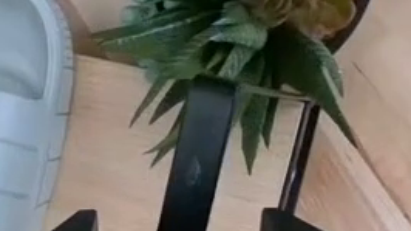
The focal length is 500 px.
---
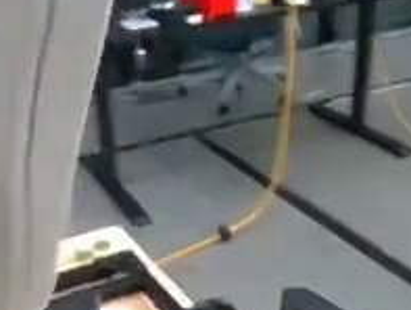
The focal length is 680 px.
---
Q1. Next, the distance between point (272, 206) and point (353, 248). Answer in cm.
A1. 48.4 cm

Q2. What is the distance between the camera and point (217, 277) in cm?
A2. 259.7 cm

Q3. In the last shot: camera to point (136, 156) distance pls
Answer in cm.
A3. 369.3 cm

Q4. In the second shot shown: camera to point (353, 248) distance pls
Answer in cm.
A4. 278.3 cm

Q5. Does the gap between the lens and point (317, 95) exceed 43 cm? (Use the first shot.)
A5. nope

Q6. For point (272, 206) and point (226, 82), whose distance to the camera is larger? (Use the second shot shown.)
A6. point (226, 82)

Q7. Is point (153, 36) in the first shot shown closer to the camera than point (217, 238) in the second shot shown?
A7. yep

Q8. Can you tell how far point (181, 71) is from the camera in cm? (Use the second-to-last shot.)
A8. 18.7 cm

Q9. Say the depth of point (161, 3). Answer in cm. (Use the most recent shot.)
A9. 281.7 cm

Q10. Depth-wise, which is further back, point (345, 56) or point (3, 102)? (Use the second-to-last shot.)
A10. point (345, 56)

